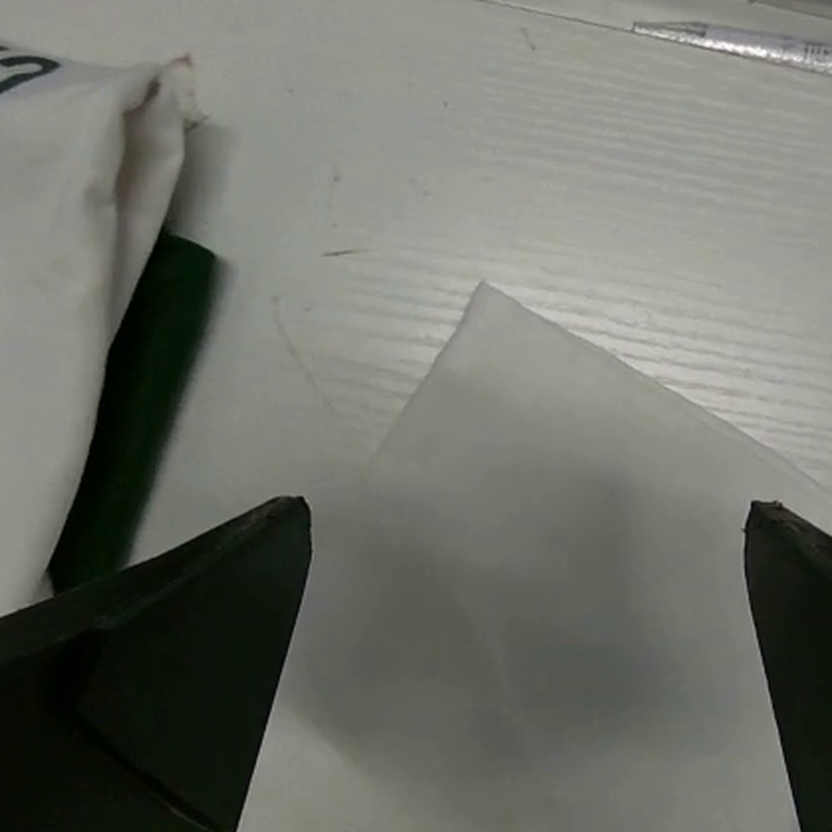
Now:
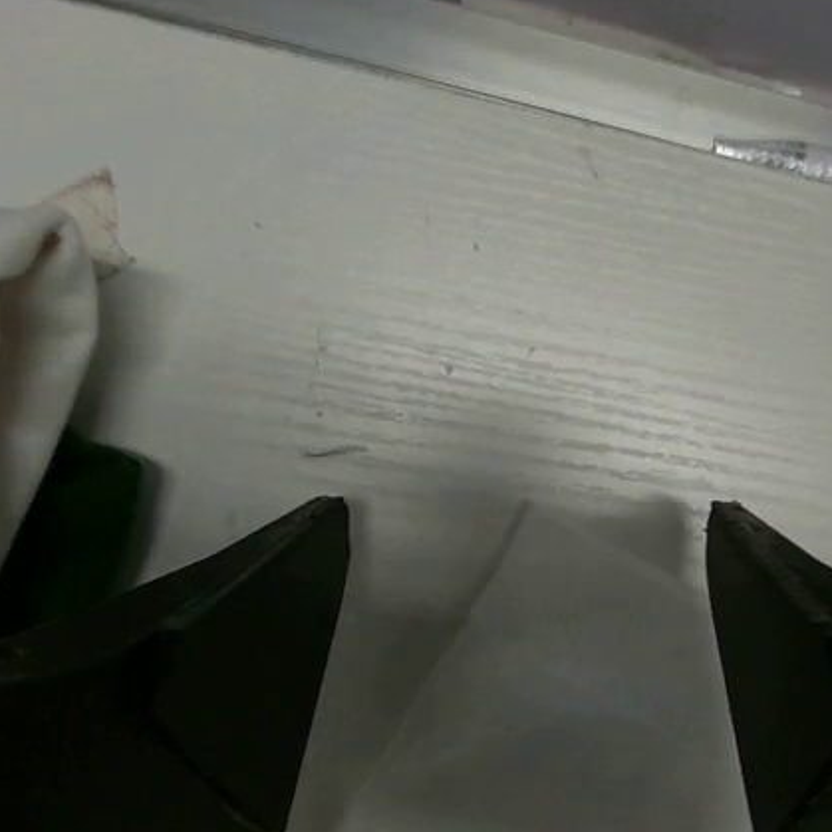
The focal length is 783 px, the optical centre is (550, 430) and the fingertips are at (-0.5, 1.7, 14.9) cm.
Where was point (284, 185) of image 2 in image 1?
[308, 62]
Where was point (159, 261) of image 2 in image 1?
[223, 118]
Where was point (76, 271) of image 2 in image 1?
[171, 111]
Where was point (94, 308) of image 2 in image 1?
[181, 141]
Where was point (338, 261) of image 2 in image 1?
[346, 116]
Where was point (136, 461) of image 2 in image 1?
[208, 254]
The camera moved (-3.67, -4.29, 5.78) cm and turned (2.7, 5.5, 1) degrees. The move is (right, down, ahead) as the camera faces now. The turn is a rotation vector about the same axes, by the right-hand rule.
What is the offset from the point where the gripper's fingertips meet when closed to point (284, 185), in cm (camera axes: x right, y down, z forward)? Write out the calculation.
Same point in image 1: (308, 62)
Lens distortion: small
Corrected for the turn = (308, 62) rotated by (-2.7, -5.5, -1) degrees = (223, 99)
Shift in y = 99 - 185 = -86 px
Pixels from centre = 99 - 430 = -331 px
Depth = (focal length * move down - pixels from centre * move ahead) / shift = (783 * (-4.29) - (-331) * 5.78) / (-86) = (-3359.07 - (-1913.18)) / (-86) = -1445.89 / (-86) = 16.8 cm
Right of the camera = (x - centre x) * depth / focal length = (284 - 550) * 16.8 / 783 = -5.7 cm
Down from the camera = (y - centre y) * depth / focal length = (185 - 430) * 16.8 / 783 = -5.3 cm
Offset = (right, down, depth) - fingertips = (-5.7, -5.3, 16.8) - (-0.5, 1.7, 14.9) = (-5.2, -7.0, 1.9) cm
Would the fingertips close on that exact spot? no
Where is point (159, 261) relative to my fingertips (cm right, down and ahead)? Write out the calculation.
Same point in image 1: (223, 118)
Lens distortion: small
Corrected for the turn = (223, 118) rotated by (-2.7, -5.5, -1) degrees = (132, 153)
Shift in y = 153 - 261 = -108 px
Pixels from centre = 153 - 430 = -277 px
Depth = (focal length * move down - pixels from centre * move ahead) / shift = (783 * (-4.29) - (-277) * 5.78) / (-108) = (-3359.07 - (-1601.06)) / (-108) = -1758.01 / (-108) = 16.3 cm
Right of the camera = (x - centre x) * depth / focal length = (159 - 550) * 16.3 / 783 = -8.1 cm
Down from the camera = (y - centre y) * depth / focal length = (261 - 430) * 16.3 / 783 = -3.5 cm
Offset = (right, down, depth) - fingertips = (-8.1, -3.5, 16.3) - (-0.5, 1.7, 14.9) = (-7.6, -5.2, 1.4) cm
Would the fingertips close on that exact spot? no
